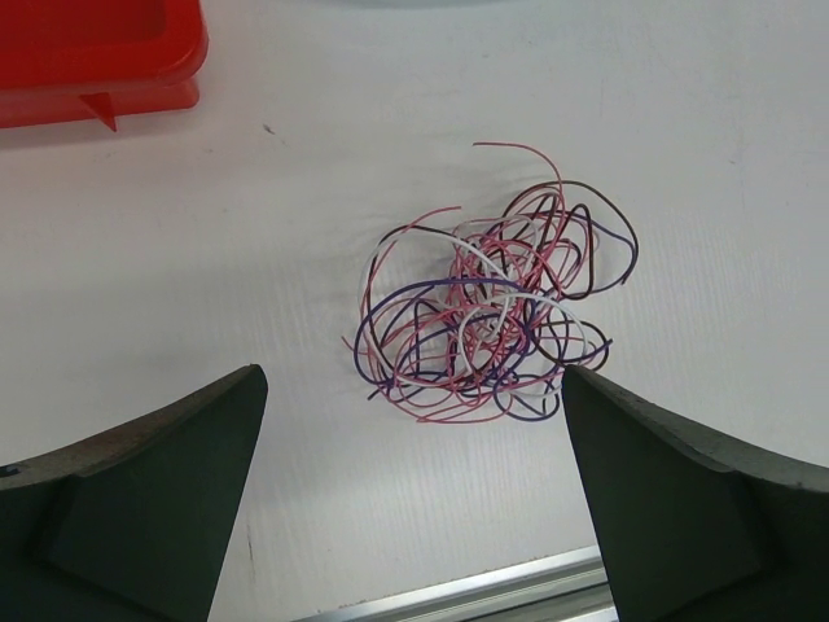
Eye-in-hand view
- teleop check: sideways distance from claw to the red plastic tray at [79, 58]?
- left: 12.1 cm
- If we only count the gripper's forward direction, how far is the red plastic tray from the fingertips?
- 12.0 cm
